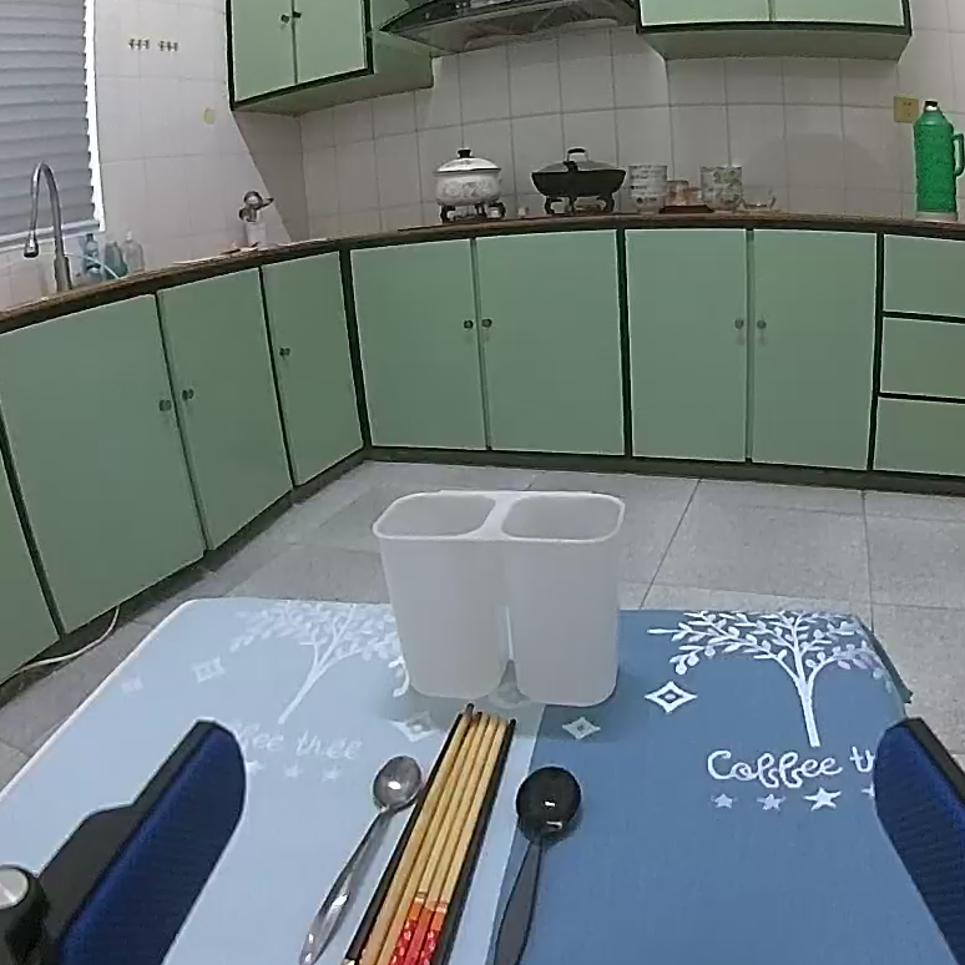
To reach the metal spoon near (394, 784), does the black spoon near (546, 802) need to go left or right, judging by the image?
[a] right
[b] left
b
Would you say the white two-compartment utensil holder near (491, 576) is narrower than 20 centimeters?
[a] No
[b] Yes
b
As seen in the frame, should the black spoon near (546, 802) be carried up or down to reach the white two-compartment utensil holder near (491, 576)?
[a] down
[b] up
b
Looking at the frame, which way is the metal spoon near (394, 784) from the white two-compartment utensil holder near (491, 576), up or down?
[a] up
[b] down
b
